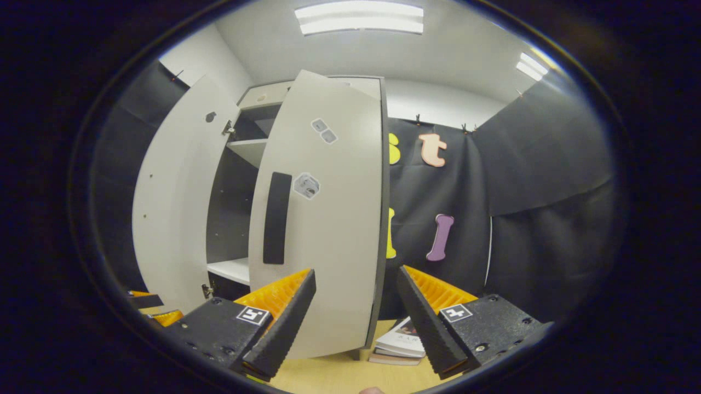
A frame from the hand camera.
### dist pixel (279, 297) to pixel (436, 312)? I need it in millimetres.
approx 98 millimetres

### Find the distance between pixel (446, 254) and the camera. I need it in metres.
0.826 metres, roughly.

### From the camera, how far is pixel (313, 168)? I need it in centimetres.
It's 32.4 centimetres away.

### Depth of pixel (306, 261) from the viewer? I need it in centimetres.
Estimated at 29.6 centimetres.

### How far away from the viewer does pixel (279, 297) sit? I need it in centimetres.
Around 9.3 centimetres.

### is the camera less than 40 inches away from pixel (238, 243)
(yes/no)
yes

